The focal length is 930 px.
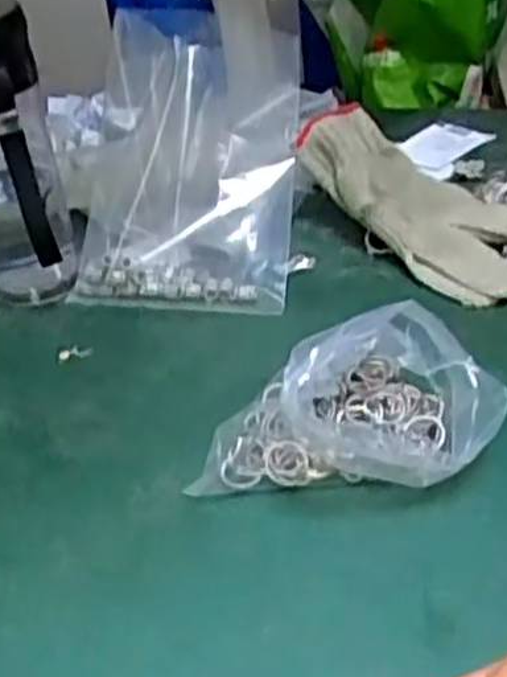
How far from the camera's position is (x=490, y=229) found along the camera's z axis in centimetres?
60.1

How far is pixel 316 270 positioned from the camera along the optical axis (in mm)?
623

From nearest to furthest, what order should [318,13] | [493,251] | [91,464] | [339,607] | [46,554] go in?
1. [339,607]
2. [46,554]
3. [91,464]
4. [493,251]
5. [318,13]

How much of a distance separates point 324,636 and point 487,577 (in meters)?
0.074

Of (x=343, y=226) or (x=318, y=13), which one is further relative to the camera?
(x=318, y=13)

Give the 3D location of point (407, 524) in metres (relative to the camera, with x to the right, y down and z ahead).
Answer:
(0.071, 0.086, 0.424)

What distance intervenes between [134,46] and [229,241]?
139 mm

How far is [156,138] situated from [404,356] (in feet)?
0.909

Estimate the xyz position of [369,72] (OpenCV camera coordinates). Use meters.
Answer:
(0.209, -0.479, 1.702)

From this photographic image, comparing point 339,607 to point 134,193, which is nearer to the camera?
point 339,607

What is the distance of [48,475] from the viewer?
19.07 inches

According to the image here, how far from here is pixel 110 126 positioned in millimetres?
732

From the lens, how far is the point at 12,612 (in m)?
0.416

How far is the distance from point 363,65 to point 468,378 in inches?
53.04

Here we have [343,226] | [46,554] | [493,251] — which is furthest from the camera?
[343,226]

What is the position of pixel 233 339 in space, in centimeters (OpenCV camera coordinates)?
(-1.3, 0.1, 58.1)

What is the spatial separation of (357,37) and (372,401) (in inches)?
50.72

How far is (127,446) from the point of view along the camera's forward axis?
502mm

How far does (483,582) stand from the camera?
387 millimetres

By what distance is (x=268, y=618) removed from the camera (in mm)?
402

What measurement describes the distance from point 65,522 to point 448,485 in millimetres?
186

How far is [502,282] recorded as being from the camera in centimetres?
56.8

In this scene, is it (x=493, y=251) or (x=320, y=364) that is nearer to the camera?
(x=320, y=364)
